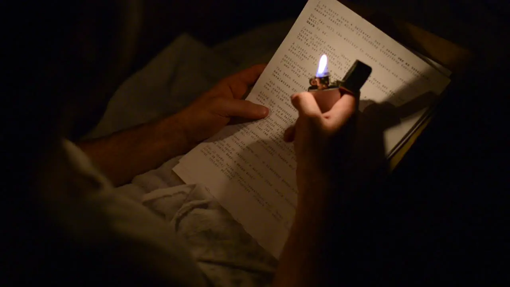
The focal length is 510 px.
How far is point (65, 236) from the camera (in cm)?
35.1
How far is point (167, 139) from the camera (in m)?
0.622
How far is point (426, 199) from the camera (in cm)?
67.3
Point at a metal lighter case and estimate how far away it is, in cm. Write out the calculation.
Location: (338, 86)
Opposite edges: (313, 94), (371, 69)
Size in the image = √((371 - 313)² + (94 - 69)²) = 63 px
Actual size ≈ 6.3 cm
Distance = focal length · actual size / size in the image = 510 · 6.3 / 63 = 51.0 cm
